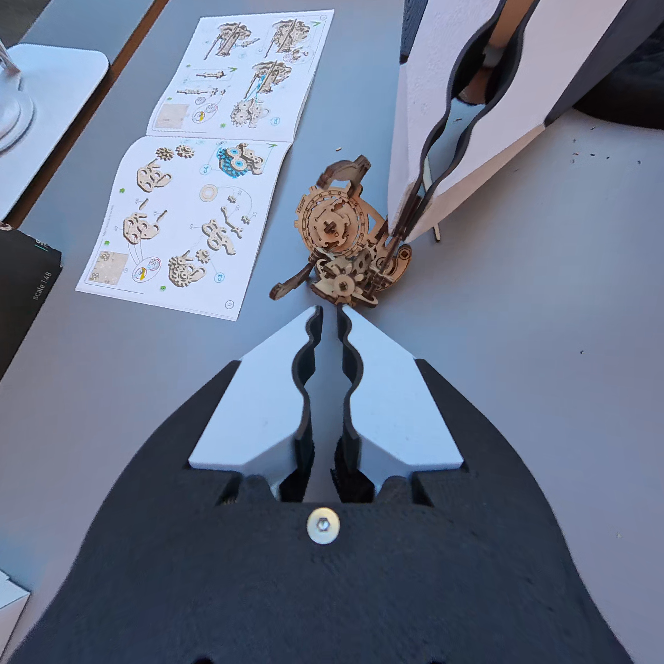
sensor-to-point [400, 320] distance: 17.4 cm
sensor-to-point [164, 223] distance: 21.9 cm
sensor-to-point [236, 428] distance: 7.2 cm
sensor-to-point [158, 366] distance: 19.1 cm
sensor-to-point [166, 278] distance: 20.8 cm
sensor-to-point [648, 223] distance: 16.7 cm
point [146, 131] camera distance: 25.5 cm
